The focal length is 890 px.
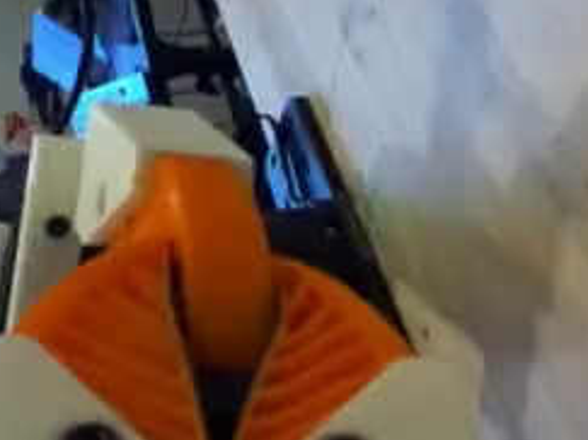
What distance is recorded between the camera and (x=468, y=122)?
0.38 m

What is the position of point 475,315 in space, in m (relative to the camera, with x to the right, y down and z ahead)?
(0.077, 0.041, 0.392)

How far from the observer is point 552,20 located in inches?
12.95

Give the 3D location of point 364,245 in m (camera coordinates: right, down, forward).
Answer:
(0.036, 0.013, 0.469)

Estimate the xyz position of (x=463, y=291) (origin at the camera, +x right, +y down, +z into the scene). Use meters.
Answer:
(0.073, 0.031, 0.398)

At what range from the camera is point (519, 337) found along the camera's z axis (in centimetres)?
36.5

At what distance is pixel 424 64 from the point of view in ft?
1.35

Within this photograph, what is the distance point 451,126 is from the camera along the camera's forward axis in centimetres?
39.4

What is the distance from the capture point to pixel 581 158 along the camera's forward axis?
32.3cm

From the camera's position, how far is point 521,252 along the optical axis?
1.174 ft

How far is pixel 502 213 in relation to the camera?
0.37m

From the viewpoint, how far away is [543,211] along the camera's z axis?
13.57 inches

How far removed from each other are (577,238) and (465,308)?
8.0 centimetres

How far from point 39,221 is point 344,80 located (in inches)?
9.85
